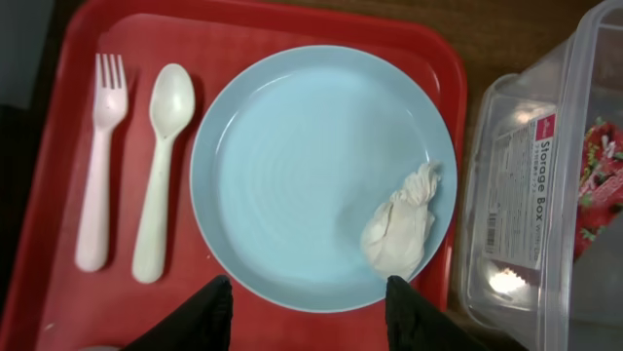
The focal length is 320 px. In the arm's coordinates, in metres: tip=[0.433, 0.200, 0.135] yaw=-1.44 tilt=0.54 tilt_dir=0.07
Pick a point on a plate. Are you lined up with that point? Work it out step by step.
Plate: pixel (323, 126)
Where the gripper would land: (302, 243)
Gap right in the picture ≈ 0.015 m
Gap up in the picture ≈ 0.087 m
Picture right, in the arm's axes = (cos(yaw), sin(yaw)) = (cos(-1.44), sin(-1.44)) = (0.130, -0.991)
Picture up, in the arm's axes = (-sin(yaw), cos(yaw)) = (0.991, 0.130)
Move = gap right × picture right + gap up × picture up = 0.015 × (0.130, -0.991) + 0.087 × (0.991, 0.130) = (0.088, -0.004) m
Target = tip + move = (0.433, 0.200) + (0.088, -0.004) = (0.521, 0.196) m
Distance to move = √(0.088² + (-0.004)²) = 0.088 m
Lined up (within 0.02 m)? 0.088 ≥ 0.02, so no
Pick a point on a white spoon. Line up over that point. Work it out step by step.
White spoon: pixel (171, 106)
Where the gripper would land: (302, 243)
Gap right in the picture ≈ -0.099 m
Gap up in the picture ≈ 0.100 m
Picture right, in the arm's axes = (cos(yaw), sin(yaw)) = (cos(-1.44), sin(-1.44)) = (0.130, -0.991)
Picture up, in the arm's axes = (-sin(yaw), cos(yaw)) = (0.991, 0.130)
Move = gap right × picture right + gap up × picture up = -0.099 × (0.130, -0.991) + 0.100 × (0.991, 0.130) = (0.086, 0.111) m
Target = tip + move = (0.433, 0.200) + (0.086, 0.111) = (0.519, 0.311) m
Distance to move = √(0.086² + 0.111²) = 0.140 m
Lined up before the move (within 0.02 m)? 0.140 ≥ 0.02, so no
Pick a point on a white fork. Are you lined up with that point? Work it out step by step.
White fork: pixel (111, 88)
Where the gripper would land: (302, 243)
Gap right in the picture ≈ -0.147 m
Gap up in the picture ≈ 0.115 m
Picture right, in the arm's axes = (cos(yaw), sin(yaw)) = (cos(-1.44), sin(-1.44)) = (0.130, -0.991)
Picture up, in the arm's axes = (-sin(yaw), cos(yaw)) = (0.991, 0.130)
Move = gap right × picture right + gap up × picture up = -0.147 × (0.130, -0.991) + 0.115 × (0.991, 0.130) = (0.095, 0.161) m
Target = tip + move = (0.433, 0.200) + (0.095, 0.161) = (0.528, 0.361) m
Distance to move = √(0.095² + 0.161²) = 0.187 m
Lined up (within 0.02 m)? 0.187 ≥ 0.02, so no
